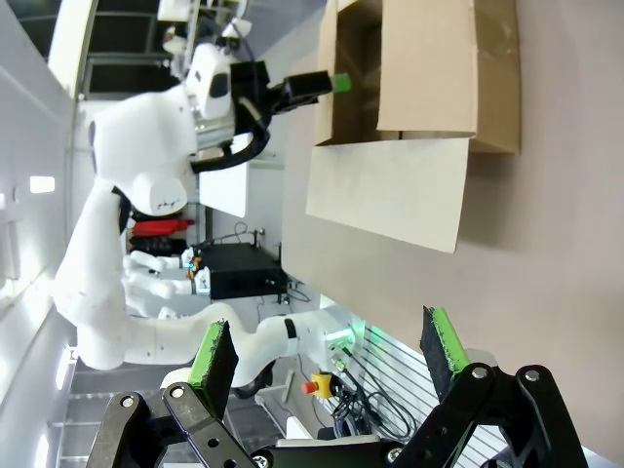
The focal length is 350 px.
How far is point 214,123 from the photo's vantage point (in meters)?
0.393

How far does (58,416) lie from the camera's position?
322.4cm

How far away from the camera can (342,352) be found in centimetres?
91.5

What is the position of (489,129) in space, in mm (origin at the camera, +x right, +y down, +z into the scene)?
(199, -126, 352)

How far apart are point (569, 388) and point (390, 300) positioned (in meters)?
0.352

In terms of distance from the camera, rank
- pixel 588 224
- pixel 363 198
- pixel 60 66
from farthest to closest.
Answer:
pixel 60 66 → pixel 363 198 → pixel 588 224

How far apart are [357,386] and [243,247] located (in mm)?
2195

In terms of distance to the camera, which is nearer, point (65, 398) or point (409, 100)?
point (409, 100)

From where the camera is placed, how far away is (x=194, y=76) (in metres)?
0.372

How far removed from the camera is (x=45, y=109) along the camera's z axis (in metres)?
3.184

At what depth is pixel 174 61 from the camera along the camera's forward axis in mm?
3568

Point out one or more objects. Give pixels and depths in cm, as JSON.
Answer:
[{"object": "box", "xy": [429, 68], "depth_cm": 34.7}]

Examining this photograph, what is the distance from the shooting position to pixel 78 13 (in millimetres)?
3380

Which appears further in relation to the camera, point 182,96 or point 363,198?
point 363,198

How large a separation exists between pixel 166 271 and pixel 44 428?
9.071ft

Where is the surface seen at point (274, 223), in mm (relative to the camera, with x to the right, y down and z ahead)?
(-319, -147, 2946)

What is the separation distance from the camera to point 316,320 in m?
0.911

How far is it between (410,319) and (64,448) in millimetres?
4407
